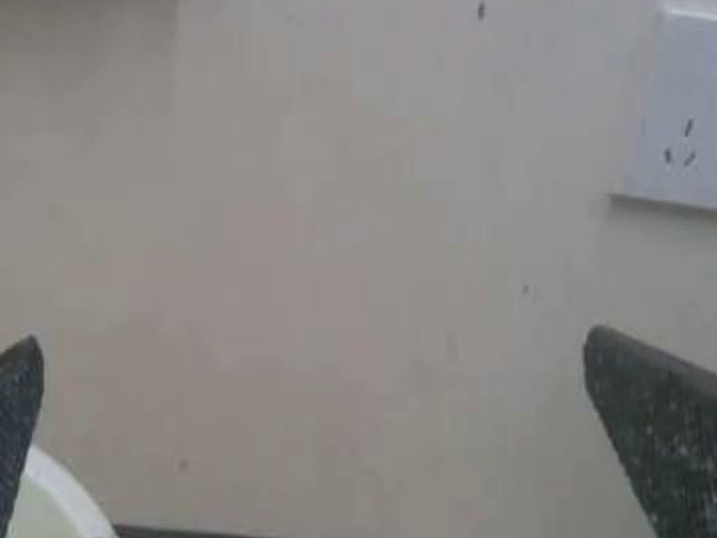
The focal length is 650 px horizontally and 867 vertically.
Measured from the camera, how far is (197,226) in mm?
431

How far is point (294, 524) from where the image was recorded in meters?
0.517

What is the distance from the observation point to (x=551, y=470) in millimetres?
527

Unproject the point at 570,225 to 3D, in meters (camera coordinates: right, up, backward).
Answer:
(0.139, 0.021, -0.461)

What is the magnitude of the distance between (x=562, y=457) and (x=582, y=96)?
21.2 cm

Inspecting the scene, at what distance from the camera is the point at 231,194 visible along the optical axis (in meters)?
0.428

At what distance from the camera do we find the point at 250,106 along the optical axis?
41.1 cm

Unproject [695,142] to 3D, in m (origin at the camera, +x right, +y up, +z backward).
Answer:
(0.210, 0.059, -0.449)

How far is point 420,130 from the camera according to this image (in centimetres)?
42.9

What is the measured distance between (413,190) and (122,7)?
0.204 m

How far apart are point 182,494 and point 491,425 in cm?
24.7

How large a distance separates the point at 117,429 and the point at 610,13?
1.302ft

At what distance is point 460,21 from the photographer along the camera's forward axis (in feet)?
1.347

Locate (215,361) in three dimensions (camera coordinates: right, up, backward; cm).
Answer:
(-10.7, -5.1, -46.6)

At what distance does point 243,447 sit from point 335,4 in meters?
0.253

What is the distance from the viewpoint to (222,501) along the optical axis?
1.651ft

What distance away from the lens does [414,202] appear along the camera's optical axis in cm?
44.4

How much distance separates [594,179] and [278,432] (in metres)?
0.257
